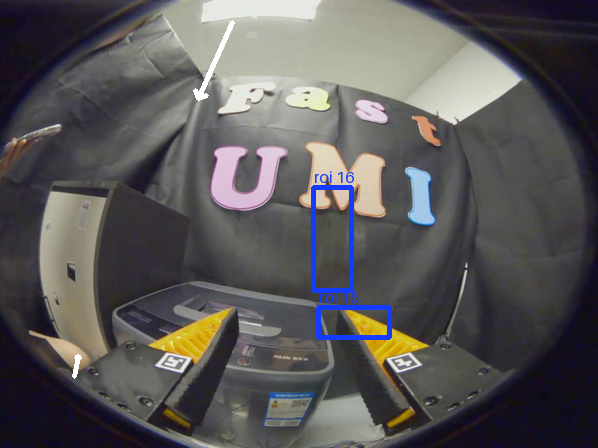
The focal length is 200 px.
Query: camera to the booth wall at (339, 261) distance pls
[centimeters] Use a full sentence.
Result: The camera sees the booth wall at (339, 261) at a depth of 67.9 cm.
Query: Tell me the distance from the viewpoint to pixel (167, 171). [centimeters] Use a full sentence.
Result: The photo places pixel (167, 171) at a depth of 67.6 cm.
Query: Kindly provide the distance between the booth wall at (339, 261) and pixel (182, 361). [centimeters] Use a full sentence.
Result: Taking depth into account, the booth wall at (339, 261) and pixel (182, 361) are 65.5 cm apart.
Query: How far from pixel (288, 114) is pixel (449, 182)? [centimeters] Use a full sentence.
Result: A string stretched from pixel (449, 182) to pixel (288, 114) would measure 81.5 cm.
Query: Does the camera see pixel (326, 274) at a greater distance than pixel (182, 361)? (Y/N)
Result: Y
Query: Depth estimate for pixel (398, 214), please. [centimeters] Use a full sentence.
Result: From the lens, pixel (398, 214) is about 71.5 cm away.
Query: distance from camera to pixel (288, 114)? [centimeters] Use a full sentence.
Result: The camera is separated from pixel (288, 114) by 77.3 cm.
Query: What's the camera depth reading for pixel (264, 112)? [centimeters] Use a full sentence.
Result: The camera sees pixel (264, 112) at a depth of 77.3 cm.
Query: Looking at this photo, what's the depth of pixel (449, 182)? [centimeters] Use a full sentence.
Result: The distance from the camera to pixel (449, 182) is 75.3 cm.
